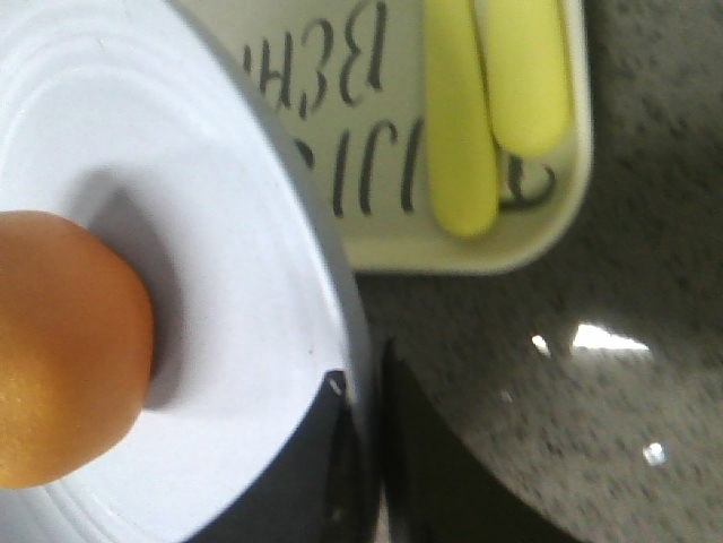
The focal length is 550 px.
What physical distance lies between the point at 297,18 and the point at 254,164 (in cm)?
9.9

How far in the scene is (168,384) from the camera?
0.164 m

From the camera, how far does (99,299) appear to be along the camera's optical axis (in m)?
0.142

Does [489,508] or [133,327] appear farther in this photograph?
[133,327]

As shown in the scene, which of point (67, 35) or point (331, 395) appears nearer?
point (331, 395)

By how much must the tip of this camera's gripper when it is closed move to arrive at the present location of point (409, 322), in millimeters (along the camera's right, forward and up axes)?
(16, 83, 9)

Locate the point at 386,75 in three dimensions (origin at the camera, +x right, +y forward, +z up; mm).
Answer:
(10, 187, 61)

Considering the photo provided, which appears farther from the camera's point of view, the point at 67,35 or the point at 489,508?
the point at 67,35

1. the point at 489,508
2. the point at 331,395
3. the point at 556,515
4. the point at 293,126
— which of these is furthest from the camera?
the point at 293,126

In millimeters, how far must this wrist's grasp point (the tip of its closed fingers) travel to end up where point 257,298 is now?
42

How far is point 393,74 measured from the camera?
0.185 m

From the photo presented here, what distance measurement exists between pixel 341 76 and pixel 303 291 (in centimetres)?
9.8

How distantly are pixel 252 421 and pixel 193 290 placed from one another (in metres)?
0.038

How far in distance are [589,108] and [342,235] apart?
9.3cm

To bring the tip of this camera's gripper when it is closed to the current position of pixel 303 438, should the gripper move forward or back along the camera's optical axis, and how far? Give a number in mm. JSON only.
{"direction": "back", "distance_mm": 31}

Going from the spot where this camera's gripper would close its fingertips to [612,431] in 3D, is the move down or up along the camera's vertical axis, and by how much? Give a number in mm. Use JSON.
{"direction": "down", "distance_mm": 19}

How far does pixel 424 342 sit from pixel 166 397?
0.285 ft

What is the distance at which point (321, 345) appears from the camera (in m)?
0.131

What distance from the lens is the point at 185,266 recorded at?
151 mm

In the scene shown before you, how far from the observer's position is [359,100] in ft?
0.636

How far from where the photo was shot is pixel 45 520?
204 mm

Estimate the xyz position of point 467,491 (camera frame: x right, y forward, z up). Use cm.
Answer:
(1.4, 7.1, -2.9)

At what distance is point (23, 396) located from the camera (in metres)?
0.127

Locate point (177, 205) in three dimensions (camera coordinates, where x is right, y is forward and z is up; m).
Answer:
(-0.048, 0.148, 0.014)

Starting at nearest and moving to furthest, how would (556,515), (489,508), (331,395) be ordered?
1. (489,508)
2. (331,395)
3. (556,515)

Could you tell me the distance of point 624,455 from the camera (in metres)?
0.166

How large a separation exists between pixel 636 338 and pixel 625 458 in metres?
0.037
